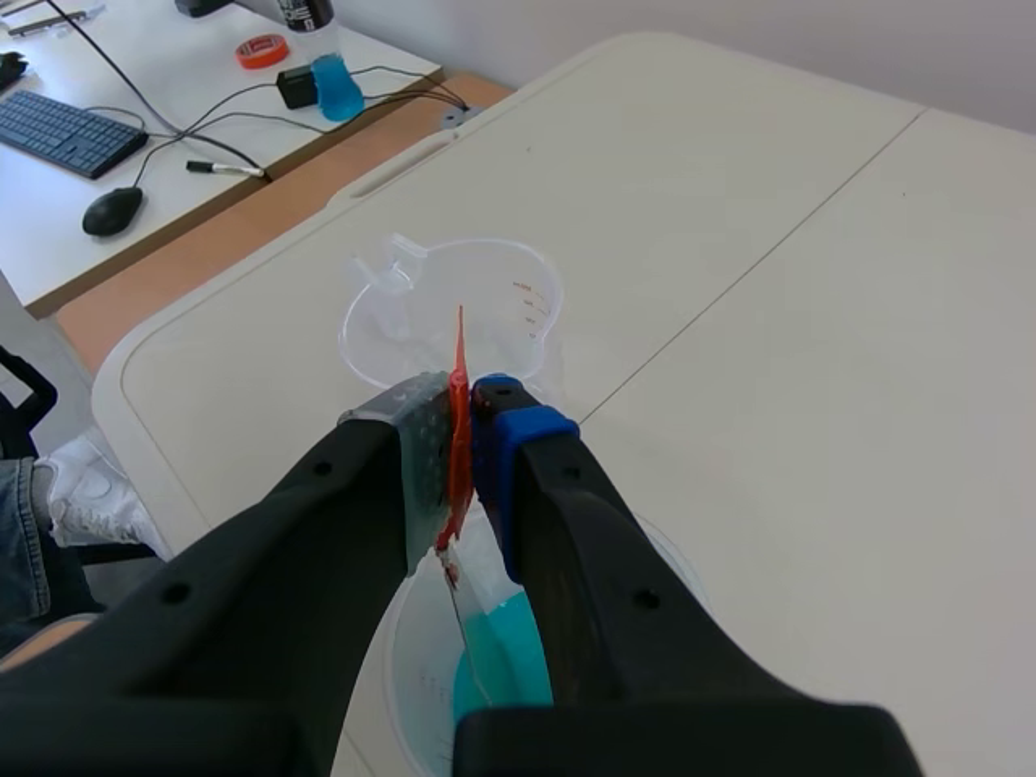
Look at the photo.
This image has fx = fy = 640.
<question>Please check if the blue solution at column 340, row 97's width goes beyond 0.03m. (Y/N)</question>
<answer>Y</answer>
